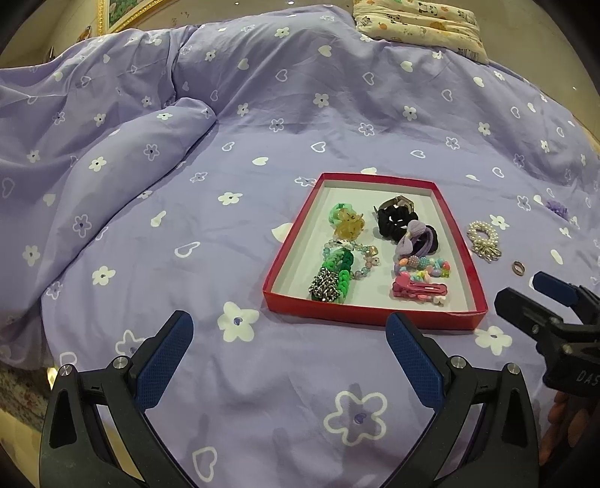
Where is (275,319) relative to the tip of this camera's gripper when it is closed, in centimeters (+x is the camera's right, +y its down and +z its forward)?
(-1.3, 3.3, 7.9)

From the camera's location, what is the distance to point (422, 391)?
0.212ft

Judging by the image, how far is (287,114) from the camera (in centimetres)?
54.9

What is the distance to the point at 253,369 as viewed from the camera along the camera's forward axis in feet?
0.563

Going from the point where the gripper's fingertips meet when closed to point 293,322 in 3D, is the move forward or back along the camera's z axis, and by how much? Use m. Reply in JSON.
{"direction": "forward", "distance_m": 0.074}

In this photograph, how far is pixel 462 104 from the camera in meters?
0.421

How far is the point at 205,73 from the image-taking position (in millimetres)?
558

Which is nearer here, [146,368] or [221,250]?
[146,368]

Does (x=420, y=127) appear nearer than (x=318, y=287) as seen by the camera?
No

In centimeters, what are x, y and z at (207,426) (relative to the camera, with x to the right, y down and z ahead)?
(-6.5, 14.0, 13.2)

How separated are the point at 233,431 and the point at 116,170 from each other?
51.7cm

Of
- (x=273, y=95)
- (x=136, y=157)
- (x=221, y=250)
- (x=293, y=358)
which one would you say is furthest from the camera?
(x=273, y=95)

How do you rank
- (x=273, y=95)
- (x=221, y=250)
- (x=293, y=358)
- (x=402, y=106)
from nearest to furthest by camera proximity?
(x=293, y=358)
(x=221, y=250)
(x=402, y=106)
(x=273, y=95)

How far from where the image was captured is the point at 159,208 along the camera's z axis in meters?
0.396

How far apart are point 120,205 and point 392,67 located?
2.495 ft

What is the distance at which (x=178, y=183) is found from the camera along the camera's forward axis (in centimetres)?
47.2

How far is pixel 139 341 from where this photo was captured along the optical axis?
195 millimetres

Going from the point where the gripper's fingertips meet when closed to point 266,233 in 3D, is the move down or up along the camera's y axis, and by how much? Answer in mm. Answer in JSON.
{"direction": "up", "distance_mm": 54}

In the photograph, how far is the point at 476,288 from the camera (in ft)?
0.560

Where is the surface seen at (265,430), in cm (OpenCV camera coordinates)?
(-1.7, 13.1, 12.7)

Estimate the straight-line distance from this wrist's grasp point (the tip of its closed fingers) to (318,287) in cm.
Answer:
8.6

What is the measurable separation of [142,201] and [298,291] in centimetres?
40.8

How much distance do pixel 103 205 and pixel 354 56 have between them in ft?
2.264

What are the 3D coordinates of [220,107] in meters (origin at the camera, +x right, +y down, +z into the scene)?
(-0.223, -0.448, 0.622)

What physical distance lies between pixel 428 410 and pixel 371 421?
0.043m

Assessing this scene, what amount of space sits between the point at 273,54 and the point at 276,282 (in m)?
0.620

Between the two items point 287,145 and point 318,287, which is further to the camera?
point 287,145
